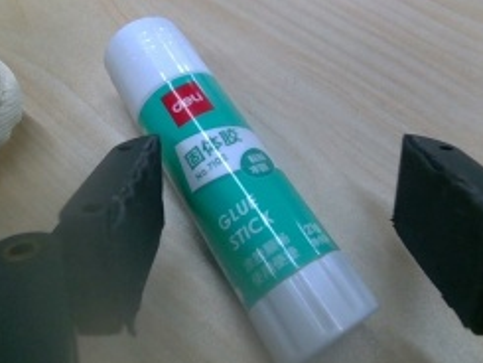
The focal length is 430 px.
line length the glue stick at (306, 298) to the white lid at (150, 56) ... 7.5 cm
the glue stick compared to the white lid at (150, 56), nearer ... the glue stick
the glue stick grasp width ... 2.3 cm
